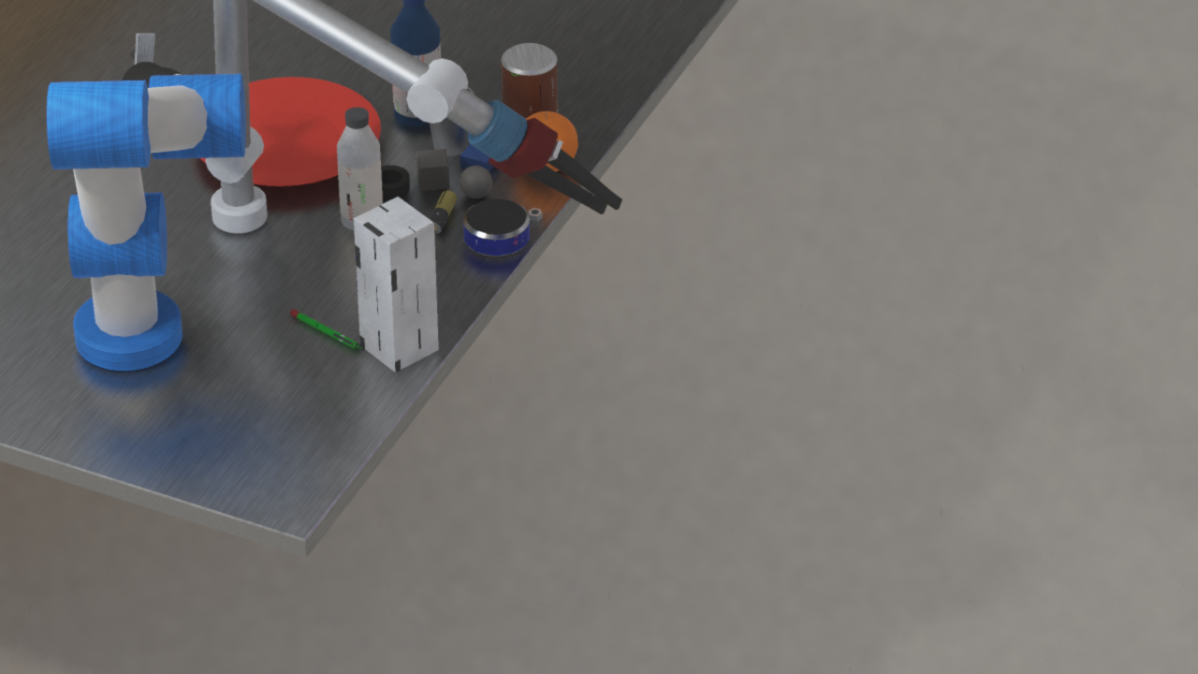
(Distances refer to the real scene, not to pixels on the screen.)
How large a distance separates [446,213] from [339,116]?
0.275 meters

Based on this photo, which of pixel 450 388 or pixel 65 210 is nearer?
pixel 65 210

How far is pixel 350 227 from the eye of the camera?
4.414 metres

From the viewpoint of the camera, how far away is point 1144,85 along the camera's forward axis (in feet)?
19.896

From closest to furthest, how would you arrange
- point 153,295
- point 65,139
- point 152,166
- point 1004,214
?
point 65,139
point 153,295
point 152,166
point 1004,214

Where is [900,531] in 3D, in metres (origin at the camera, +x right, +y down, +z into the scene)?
(0.453, 0.291, 5.141)

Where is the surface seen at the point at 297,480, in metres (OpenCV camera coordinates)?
(-0.355, 0.169, 4.031)

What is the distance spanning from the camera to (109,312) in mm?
4166

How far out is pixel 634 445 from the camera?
208.46 inches

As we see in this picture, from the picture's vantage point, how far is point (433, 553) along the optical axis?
200.76 inches

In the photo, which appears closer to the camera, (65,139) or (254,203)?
(65,139)

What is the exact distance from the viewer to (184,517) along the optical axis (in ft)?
13.178

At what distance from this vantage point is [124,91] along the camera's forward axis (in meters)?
3.930

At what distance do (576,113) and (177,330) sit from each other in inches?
27.68

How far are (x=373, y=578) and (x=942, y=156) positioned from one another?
1412mm

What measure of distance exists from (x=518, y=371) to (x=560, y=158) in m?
1.359

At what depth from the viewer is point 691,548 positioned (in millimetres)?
5110
